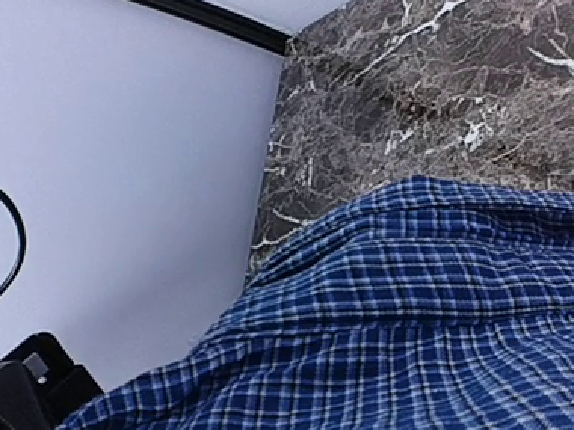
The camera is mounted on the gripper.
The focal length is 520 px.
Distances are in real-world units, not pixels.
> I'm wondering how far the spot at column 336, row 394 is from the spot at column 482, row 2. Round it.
Approximately 47 cm.
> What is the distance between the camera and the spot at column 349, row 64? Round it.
Approximately 65 cm.
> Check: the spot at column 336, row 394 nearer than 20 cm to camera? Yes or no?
Yes.
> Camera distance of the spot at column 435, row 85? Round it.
Approximately 50 cm.
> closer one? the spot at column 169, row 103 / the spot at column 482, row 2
The spot at column 482, row 2.
